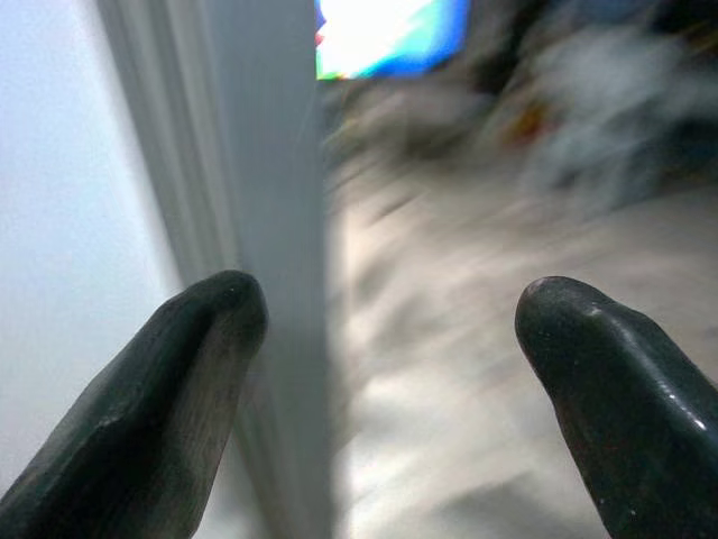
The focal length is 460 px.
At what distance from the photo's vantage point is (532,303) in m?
0.095

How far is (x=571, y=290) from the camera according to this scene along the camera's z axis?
0.086 meters

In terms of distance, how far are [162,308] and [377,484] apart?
0.915m

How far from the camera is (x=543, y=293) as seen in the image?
0.301 ft

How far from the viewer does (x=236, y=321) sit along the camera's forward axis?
83 mm

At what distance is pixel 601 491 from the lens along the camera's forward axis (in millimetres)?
73

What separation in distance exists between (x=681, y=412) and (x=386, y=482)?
92.4 cm

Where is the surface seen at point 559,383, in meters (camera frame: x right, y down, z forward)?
(0.037, 0.022, 0.086)

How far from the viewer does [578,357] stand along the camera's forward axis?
0.262ft

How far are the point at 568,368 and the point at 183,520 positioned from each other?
6.9cm

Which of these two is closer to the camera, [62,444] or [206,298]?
[62,444]

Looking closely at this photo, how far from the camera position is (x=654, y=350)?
6.6cm

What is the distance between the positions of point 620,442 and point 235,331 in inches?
2.58

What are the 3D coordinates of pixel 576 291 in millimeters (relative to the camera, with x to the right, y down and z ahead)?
(40, 4, 85)

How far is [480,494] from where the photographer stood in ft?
2.901

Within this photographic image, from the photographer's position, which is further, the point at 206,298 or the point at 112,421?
the point at 206,298

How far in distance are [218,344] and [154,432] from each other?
0.019 m

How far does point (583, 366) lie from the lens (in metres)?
0.078

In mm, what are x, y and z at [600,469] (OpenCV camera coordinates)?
(38, 32, 73)
